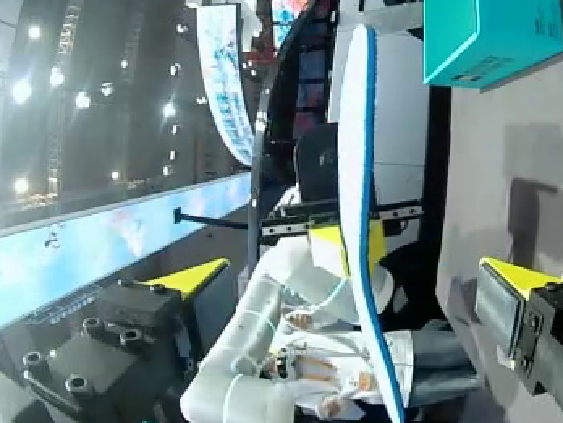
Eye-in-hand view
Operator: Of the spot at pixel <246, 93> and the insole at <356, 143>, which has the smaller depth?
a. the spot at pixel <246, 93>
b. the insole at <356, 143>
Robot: b
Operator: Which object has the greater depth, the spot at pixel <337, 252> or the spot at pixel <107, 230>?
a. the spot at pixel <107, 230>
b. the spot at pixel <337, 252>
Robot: a
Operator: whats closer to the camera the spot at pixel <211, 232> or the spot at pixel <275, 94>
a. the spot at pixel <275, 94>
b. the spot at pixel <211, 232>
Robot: a
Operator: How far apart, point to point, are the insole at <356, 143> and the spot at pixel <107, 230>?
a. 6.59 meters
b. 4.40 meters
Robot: a
